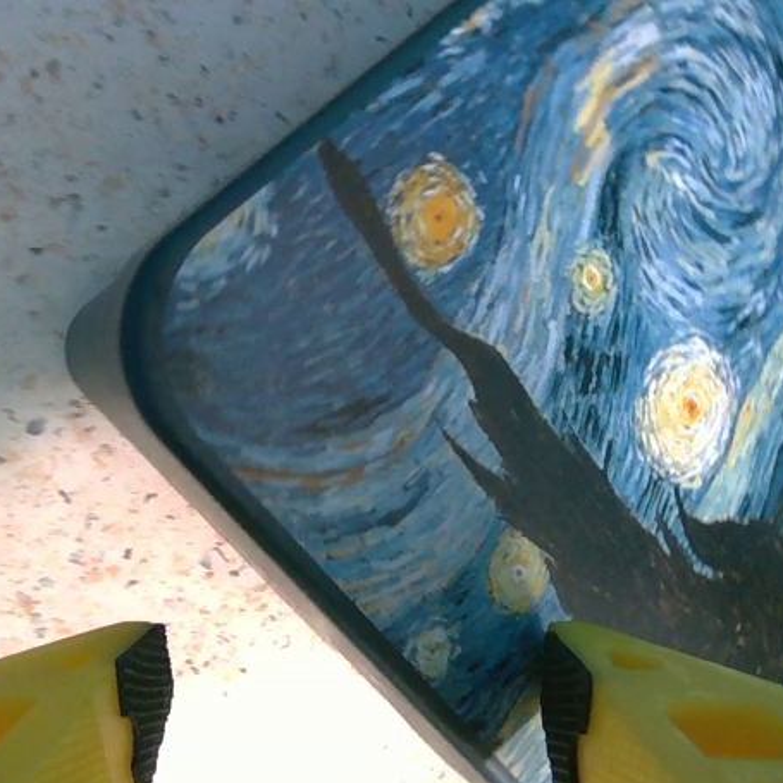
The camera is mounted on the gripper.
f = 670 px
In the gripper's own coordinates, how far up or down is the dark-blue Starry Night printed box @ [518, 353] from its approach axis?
1.6 inches up
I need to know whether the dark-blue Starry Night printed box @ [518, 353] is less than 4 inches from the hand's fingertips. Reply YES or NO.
YES
